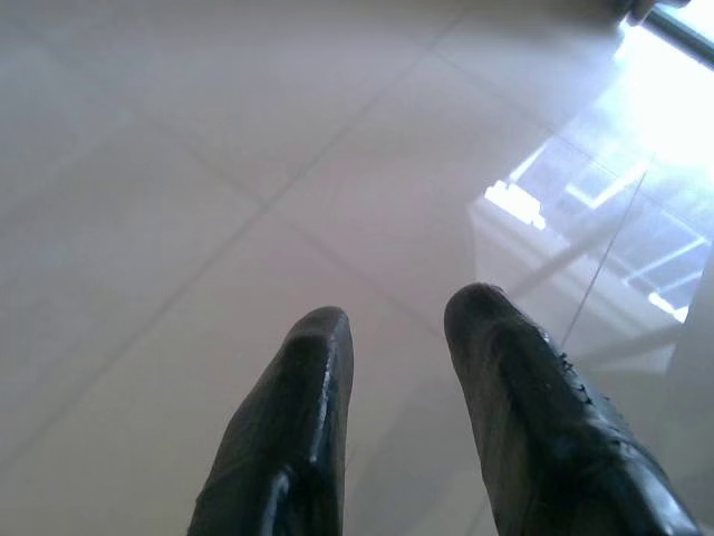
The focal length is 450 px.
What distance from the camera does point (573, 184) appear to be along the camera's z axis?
0.96m

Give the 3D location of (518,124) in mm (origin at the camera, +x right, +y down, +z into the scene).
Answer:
(362, -325, 997)

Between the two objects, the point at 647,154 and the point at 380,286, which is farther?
the point at 647,154

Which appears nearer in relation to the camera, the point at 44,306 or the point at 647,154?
the point at 44,306

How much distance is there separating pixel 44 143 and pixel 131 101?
0.582ft

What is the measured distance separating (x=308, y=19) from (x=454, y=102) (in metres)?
0.38

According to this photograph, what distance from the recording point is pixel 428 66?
1017 mm

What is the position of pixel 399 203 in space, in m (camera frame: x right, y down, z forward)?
(0.083, -0.127, 0.867)

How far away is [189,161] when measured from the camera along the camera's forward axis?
33.17 inches

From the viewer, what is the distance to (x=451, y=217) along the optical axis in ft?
2.88

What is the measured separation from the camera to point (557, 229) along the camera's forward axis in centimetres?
91.5

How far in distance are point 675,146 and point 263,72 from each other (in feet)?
3.21

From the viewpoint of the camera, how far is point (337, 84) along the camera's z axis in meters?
0.95

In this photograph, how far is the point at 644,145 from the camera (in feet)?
3.43

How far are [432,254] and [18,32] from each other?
93.0 cm

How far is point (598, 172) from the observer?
98.8cm

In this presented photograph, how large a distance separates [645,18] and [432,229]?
37.82 inches

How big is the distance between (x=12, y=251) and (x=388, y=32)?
0.91 m

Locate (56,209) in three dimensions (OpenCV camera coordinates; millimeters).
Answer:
(-558, -111, 818)

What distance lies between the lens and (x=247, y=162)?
85.2 cm

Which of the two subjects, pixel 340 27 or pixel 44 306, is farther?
pixel 340 27
